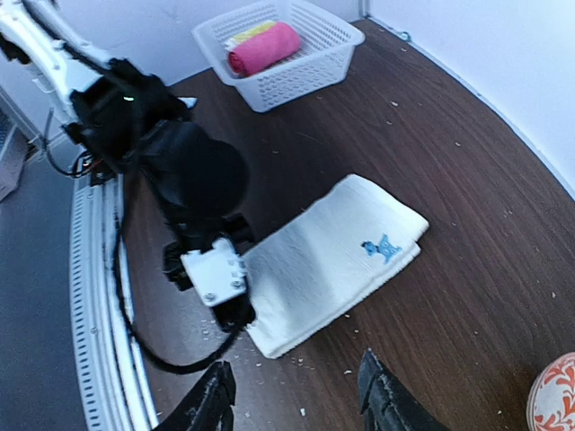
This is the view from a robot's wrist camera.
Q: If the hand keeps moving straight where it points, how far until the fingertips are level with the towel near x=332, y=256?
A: About 25.8 cm
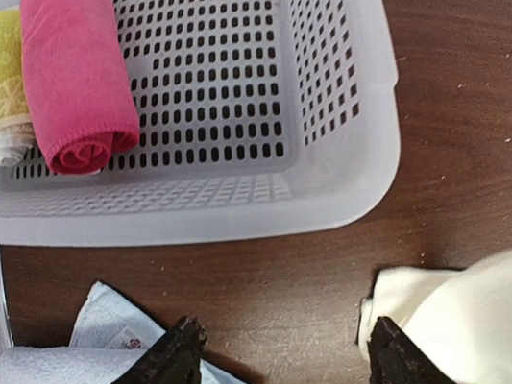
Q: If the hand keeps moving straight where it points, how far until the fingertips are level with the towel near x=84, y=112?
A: About 10.4 cm
